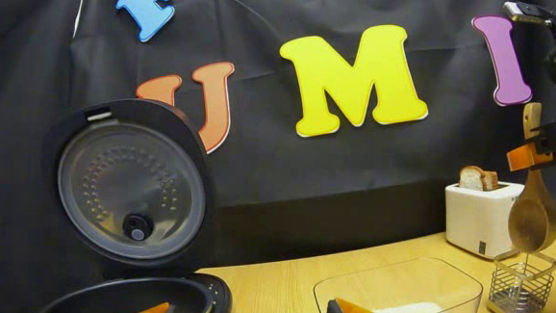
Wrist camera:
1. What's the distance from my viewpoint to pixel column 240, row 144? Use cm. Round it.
Around 79 cm.
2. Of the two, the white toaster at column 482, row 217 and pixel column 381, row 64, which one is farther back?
The farther one is pixel column 381, row 64.
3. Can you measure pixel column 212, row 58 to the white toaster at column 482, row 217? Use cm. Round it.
I'd say 82 cm.
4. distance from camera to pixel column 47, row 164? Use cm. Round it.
29 cm or so.
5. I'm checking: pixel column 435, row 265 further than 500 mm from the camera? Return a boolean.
False
